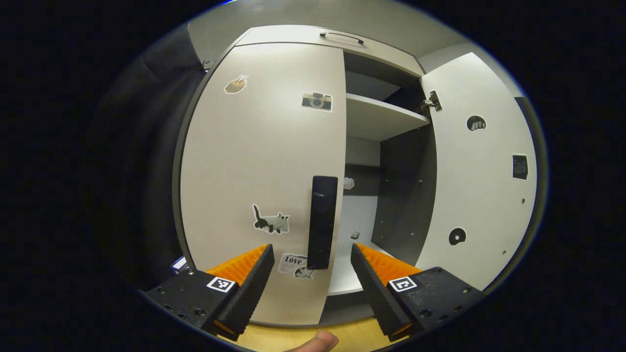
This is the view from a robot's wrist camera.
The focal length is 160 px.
[request] the depth at the spot at pixel 291,246? Tell me briefly.
[reply] Roughly 0.210 metres.
[request] Checking: how far is the spot at pixel 309,118 from my camera right now? Tell me briefly.
[reply] Roughly 0.212 metres from the viewpoint.
[request] how much further is the spot at pixel 185,148 than the spot at pixel 382,281 from the cam
Tell me briefly.
[reply] Roughly 0.105 metres farther from the camera.
[request] How much further from the camera does the spot at pixel 421,141 appear to be than the spot at pixel 271,81? Tell me briefly.
[reply] Around 0.117 metres, I think.
[request] Distance of the spot at pixel 236,72 from the lens? Tell me briefly.
[reply] It's 0.192 metres away.
